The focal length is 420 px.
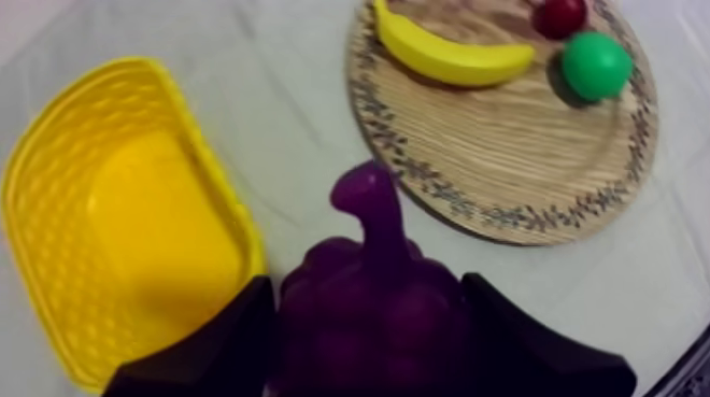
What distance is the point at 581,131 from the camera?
363 millimetres

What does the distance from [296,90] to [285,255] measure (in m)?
0.152

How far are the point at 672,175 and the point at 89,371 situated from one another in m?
0.579

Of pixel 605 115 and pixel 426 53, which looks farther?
pixel 605 115

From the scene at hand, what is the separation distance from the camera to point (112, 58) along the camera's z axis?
15.38 inches

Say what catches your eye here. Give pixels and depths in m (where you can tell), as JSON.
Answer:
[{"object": "grapes", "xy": [371, 311]}, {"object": "round wooden board", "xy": [512, 127], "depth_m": 0.365}]

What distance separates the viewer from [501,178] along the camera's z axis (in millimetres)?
355

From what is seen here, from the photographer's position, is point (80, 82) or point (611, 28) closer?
point (80, 82)

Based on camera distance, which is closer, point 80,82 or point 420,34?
point 80,82

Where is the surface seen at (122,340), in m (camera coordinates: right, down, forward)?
(-0.204, 0.124, 0.307)

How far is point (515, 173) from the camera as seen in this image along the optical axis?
14.09 inches

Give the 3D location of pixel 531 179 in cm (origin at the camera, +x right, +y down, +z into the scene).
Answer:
(16.1, -1.8, 35.6)

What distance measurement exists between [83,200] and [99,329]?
0.440 feet

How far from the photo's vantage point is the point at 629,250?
1.135ft

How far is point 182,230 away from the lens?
358 millimetres

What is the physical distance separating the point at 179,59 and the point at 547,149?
37.7cm

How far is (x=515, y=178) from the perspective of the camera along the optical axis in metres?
0.356

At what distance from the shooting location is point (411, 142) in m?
0.358
